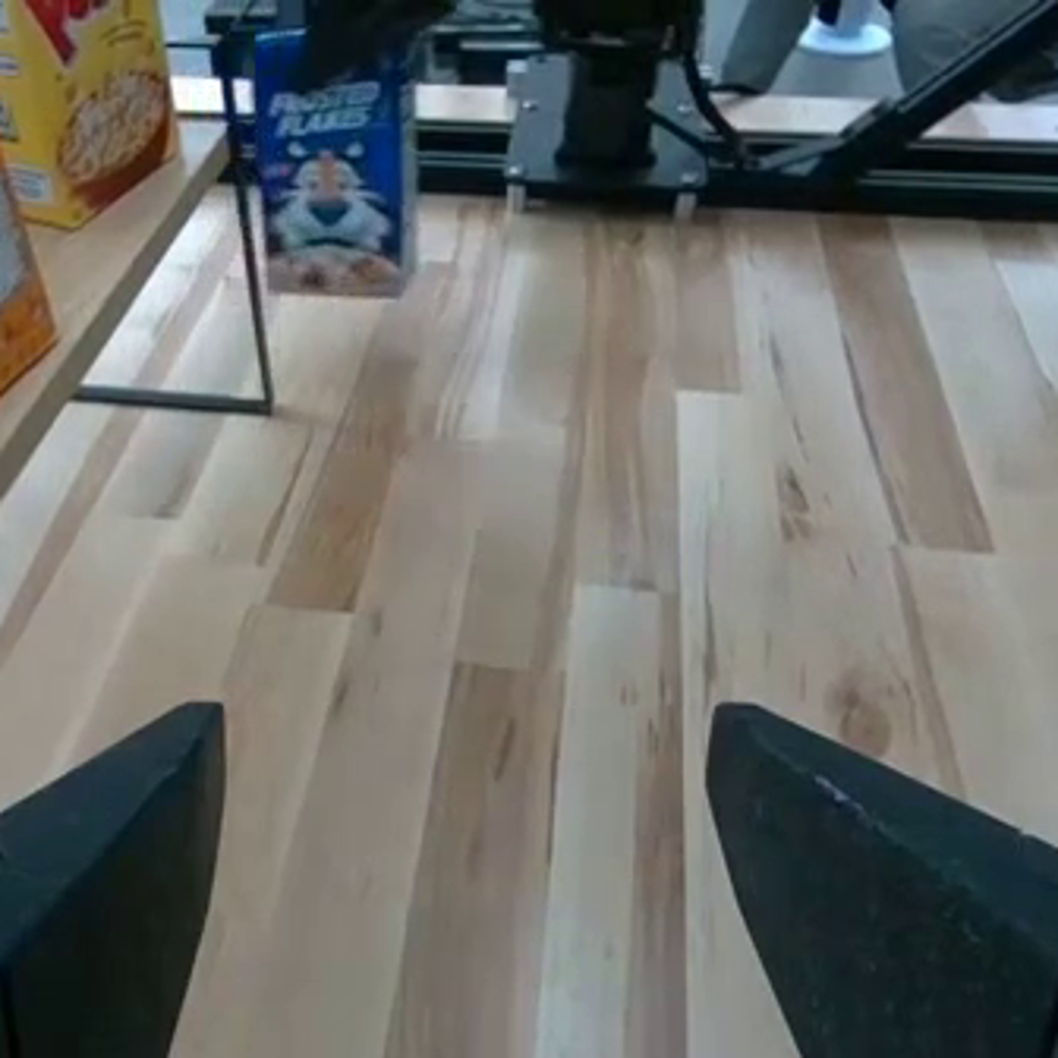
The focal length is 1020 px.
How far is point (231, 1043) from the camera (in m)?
0.305
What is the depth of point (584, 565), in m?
0.439
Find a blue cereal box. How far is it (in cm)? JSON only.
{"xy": [335, 130], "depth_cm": 47.0}
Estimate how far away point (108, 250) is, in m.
0.346
